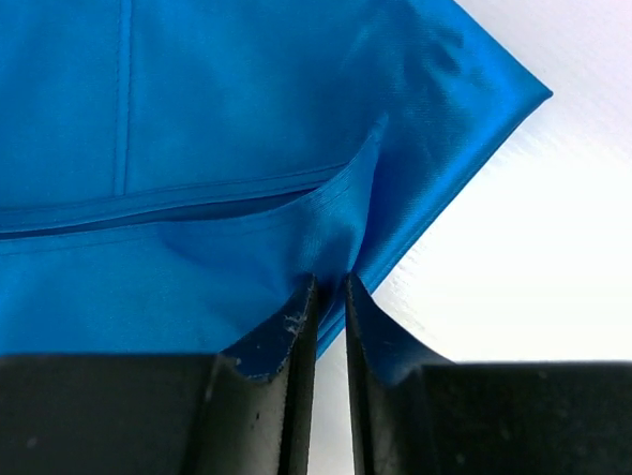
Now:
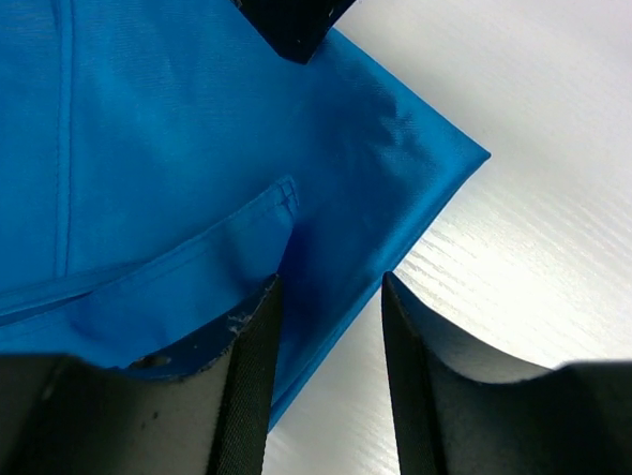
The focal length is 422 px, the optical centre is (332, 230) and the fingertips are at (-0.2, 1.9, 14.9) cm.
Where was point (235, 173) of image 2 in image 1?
[297, 99]
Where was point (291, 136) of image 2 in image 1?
[355, 64]
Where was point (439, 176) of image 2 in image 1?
[500, 112]
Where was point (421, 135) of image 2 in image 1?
[486, 70]
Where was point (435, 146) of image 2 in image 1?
[499, 82]
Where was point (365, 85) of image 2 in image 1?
[432, 13]
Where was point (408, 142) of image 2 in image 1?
[474, 74]
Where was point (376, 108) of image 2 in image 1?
[443, 38]
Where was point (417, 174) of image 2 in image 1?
[483, 105]
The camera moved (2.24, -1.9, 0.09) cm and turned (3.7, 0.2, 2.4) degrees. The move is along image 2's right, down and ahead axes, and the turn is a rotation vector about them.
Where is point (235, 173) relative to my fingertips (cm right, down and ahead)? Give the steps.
Match in image 1: (297, 99)
Lens distortion: small
With the camera's turn undone = (297, 99) rotated by (-3.7, -0.2, -2.4) degrees = (291, 130)
Disparity in x = 291 − 235 = 56 px
Pixels from centre = 291 − 332 = -41 px
Depth = (focal length × move right − pixels from centre × move ahead) ÷ disparity = (422 × 2.24 − (-41) × 0.09) ÷ 56 = (945.28 − (-3.69)) ÷ 56 = 948.97 ÷ 56 = 16.9 cm
Right of the camera = (x − centre x) × depth ÷ focal length = (235 − 332) × 16.9 ÷ 422 = -3.9 cm
Down from the camera = (y − centre y) × depth ÷ focal length = (173 − 230) × 16.9 ÷ 422 = -2.3 cm
From the fingertips = (right, down, depth) − fingertips = (-3.9, -2.3, 16.9) − (-0.2, 1.9, 14.9) = (-3.7, -4.2, 2.0) cm
Between the fingers? no
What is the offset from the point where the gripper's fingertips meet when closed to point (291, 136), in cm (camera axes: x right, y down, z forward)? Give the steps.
Match in image 1: (355, 64)
Lens distortion: small
With the camera's turn undone = (355, 64) rotated by (-3.7, -0.2, -2.4) degrees = (347, 94)
Disparity in x = 347 − 291 = 56 px
Pixels from centre = 347 − 332 = 15 px
Depth = (focal length × move right − pixels from centre × move ahead) ÷ disparity = (422 × 2.24 − 15 × 0.09) ÷ 56 = (945.28 − 1.35) ÷ 56 = 943.93 ÷ 56 = 16.9 cm
Right of the camera = (x − centre x) × depth ÷ focal length = (291 − 332) × 16.9 ÷ 422 = -1.6 cm
Down from the camera = (y − centre y) × depth ÷ focal length = (136 − 230) × 16.9 ÷ 422 = -3.8 cm
From the fingertips = (right, down, depth) − fingertips = (-1.6, -3.8, 16.9) − (-0.2, 1.9, 14.9) = (-1.4, -5.7, 2.0) cm
Between the fingers? no
